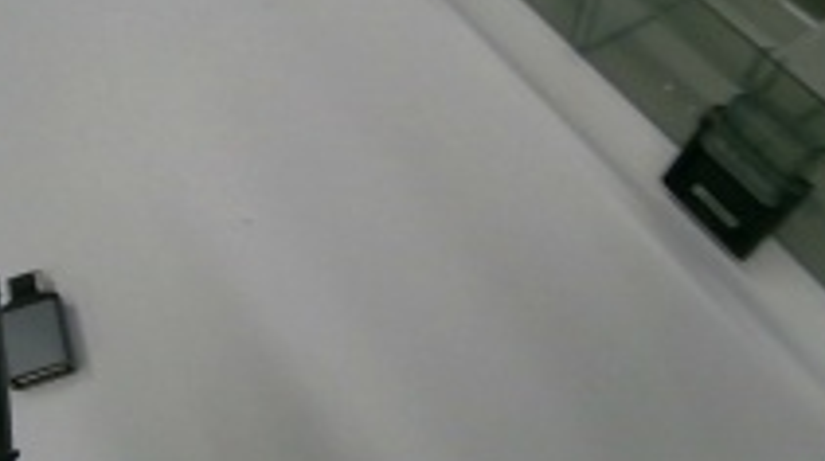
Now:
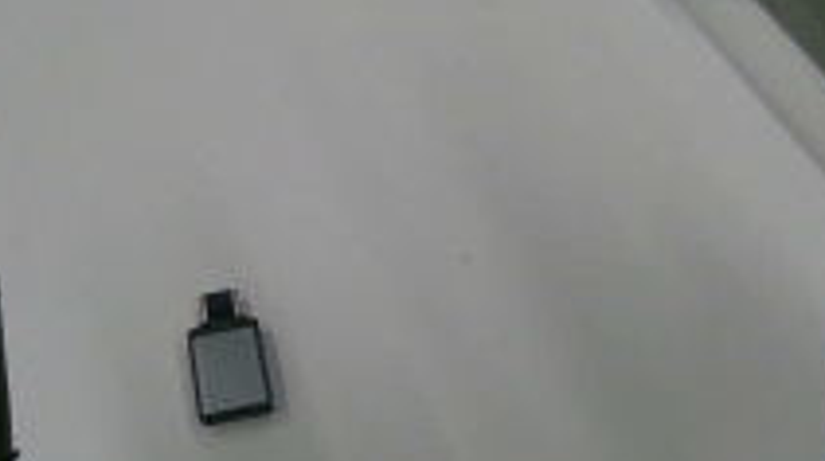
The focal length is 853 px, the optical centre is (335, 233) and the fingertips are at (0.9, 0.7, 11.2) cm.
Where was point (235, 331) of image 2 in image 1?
[37, 304]
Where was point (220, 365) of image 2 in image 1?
[26, 334]
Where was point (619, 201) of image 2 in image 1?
[385, 160]
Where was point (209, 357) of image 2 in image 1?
[15, 328]
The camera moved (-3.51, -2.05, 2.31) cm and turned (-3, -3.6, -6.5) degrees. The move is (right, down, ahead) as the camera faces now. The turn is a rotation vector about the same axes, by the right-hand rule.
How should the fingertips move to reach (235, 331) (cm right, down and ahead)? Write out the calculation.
Same point in image 1: (37, 304)
Lens distortion: small
With the camera's turn undone = (37, 304) rotated by (3, 3.6, 6.5) degrees = (93, 228)
Shift in x = 93 - 235 = -142 px
Pixels from centre = 93 - 335 = -242 px
Depth = (focal length * move right - pixels from centre * move ahead) / shift = (853 * (-3.51) - (-242) * 2.31) / (-142) = (-2994.03 - (-559.02)) / (-142) = -2435.01 / (-142) = 17.1 cm
Right of the camera = (x - centre x) * depth / focal length = (235 - 335) * 17.1 / 853 = -2.0 cm
Down from the camera = (y - centre y) * depth / focal length = (331 - 233) * 17.1 / 853 = 2.0 cm
From the fingertips = (right, down, depth) - fingertips = (-2.0, 2.0, 17.1) - (0.9, 0.7, 11.2) = (-2.9, 1.3, 5.9) cm
Between the fingers? no
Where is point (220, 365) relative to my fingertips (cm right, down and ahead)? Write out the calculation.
Same point in image 1: (26, 334)
Lens distortion: small
With the camera's turn undone = (26, 334) rotated by (3, 3.6, 6.5) degrees = (80, 256)
Shift in x = 80 - 220 = -140 px
Pixels from centre = 80 - 335 = -255 px
Depth = (focal length * move right - pixels from centre * move ahead) / shift = (853 * (-3.51) - (-255) * 2.31) / (-140) = (-2994.03 - (-589.05)) / (-140) = -2404.98 / (-140) = 17.2 cm
Right of the camera = (x - centre x) * depth / focal length = (220 - 335) * 17.2 / 853 = -2.3 cm
Down from the camera = (y - centre y) * depth / focal length = (365 - 233) * 17.2 / 853 = 2.7 cm
From the fingertips = (right, down, depth) - fingertips = (-2.3, 2.7, 17.2) - (0.9, 0.7, 11.2) = (-3.2, 2.0, 6.0) cm
Between the fingers? no
